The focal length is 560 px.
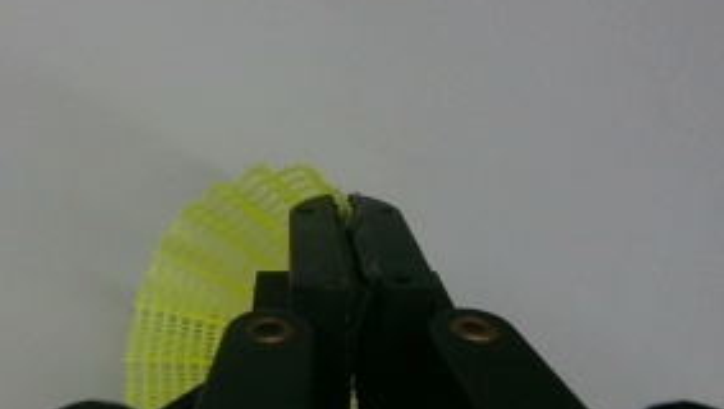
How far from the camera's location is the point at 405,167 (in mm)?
195

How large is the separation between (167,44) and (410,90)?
8.9cm

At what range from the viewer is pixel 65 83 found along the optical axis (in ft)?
0.54

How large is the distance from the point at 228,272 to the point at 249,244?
0.01m

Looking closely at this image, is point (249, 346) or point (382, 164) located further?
point (382, 164)

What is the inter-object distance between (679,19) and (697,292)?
142mm

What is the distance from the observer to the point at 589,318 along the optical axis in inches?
7.68

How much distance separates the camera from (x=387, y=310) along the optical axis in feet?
0.26

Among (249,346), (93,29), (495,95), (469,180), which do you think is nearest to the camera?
(249,346)

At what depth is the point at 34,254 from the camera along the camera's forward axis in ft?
0.46

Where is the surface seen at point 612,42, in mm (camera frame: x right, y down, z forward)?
(110, -72, 262)

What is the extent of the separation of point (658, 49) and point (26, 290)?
10.84 inches

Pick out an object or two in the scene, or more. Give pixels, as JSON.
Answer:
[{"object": "neon-yellow plastic-mesh shuttlecock", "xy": [218, 287]}]

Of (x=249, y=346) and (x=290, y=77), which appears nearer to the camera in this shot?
(x=249, y=346)

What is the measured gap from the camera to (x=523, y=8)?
251 mm

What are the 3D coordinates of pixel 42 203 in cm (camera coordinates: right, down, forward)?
(-9.0, 0.0, 14.6)

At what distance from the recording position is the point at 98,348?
0.447 feet

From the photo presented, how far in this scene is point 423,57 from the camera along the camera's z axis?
8.63 inches
